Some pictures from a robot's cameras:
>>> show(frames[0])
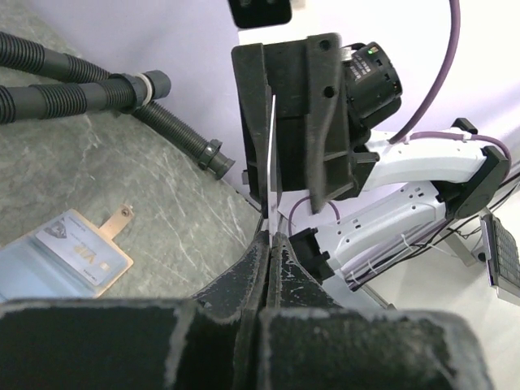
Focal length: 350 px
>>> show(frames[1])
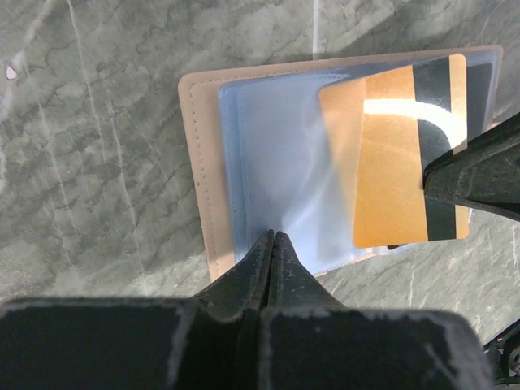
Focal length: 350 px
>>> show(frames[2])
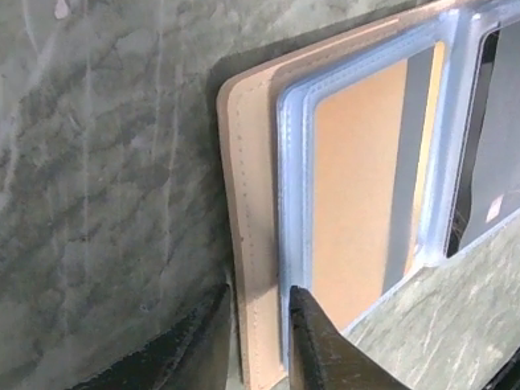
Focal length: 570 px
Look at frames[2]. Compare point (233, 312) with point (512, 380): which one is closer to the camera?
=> Point (233, 312)
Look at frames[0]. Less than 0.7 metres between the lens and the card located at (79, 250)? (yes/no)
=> Yes
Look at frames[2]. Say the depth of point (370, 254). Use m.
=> 0.18 metres
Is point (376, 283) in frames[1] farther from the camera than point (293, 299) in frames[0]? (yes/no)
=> Yes
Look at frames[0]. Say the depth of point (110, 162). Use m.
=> 0.57 metres
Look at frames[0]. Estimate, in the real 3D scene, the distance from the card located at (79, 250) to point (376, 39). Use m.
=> 0.61 metres
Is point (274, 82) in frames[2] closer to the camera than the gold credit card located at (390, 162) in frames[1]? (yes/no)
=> Yes
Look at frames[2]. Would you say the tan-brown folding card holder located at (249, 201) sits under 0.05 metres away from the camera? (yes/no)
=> No
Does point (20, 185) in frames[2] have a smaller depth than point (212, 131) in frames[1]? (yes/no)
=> Yes
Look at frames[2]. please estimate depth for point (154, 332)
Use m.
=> 0.14 metres
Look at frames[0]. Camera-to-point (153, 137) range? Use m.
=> 0.71 metres
